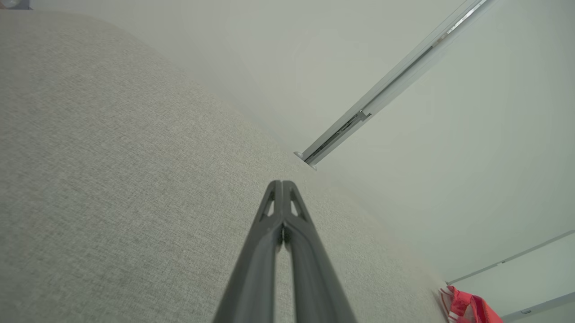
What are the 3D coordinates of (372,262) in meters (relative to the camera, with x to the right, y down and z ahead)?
(0.144, 0.154, 0.371)

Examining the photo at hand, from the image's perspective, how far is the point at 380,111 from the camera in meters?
0.710

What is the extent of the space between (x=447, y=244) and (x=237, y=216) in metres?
1.128

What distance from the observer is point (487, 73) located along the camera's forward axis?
61.5 cm

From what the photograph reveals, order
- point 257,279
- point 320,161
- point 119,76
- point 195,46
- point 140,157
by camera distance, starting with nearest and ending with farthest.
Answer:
point 257,279 → point 140,157 → point 119,76 → point 195,46 → point 320,161

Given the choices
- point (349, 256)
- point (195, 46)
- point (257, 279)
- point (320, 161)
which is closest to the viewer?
point (257, 279)

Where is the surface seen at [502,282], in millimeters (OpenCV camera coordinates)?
(1089, 562, 1055)

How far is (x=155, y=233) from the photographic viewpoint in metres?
0.171

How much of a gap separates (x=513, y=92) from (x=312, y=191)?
2.414ft

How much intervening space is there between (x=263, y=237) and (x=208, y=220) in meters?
0.154

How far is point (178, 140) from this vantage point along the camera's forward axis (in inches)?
9.80

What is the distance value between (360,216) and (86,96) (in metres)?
0.480

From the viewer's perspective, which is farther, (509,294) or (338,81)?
(509,294)

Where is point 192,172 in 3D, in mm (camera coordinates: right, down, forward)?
(-101, 1, 233)

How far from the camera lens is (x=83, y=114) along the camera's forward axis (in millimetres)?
194

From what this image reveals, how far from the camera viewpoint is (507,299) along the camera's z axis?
1089mm

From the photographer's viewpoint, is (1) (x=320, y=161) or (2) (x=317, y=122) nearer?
(2) (x=317, y=122)

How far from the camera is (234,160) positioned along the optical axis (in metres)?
0.294

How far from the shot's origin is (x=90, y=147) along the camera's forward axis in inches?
7.03

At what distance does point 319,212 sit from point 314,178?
0.103 meters

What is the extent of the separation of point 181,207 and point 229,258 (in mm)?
64

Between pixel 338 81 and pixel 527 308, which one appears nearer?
pixel 338 81

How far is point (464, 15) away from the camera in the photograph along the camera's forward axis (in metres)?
0.544
